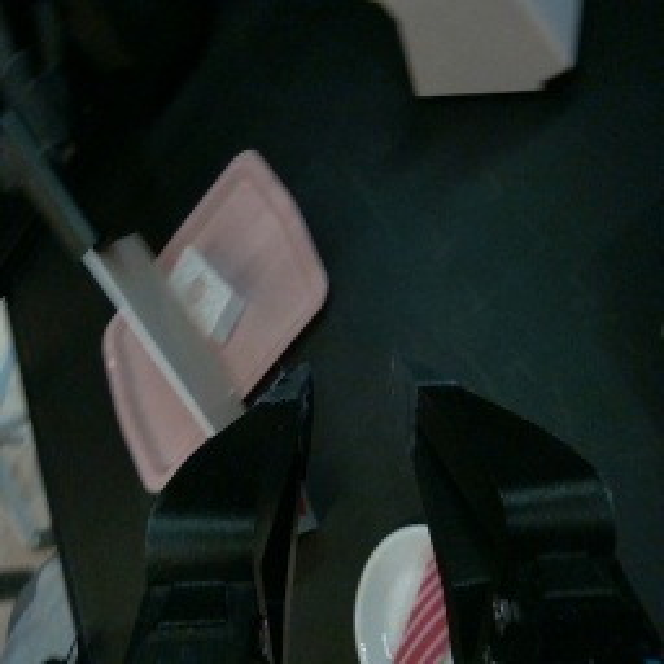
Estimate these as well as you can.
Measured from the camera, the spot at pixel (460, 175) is 29 centimetres away.
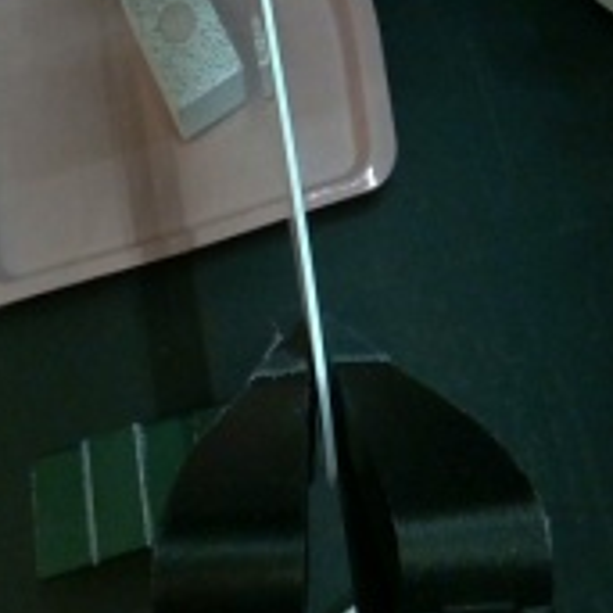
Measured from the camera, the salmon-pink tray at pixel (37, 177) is 26 centimetres away.
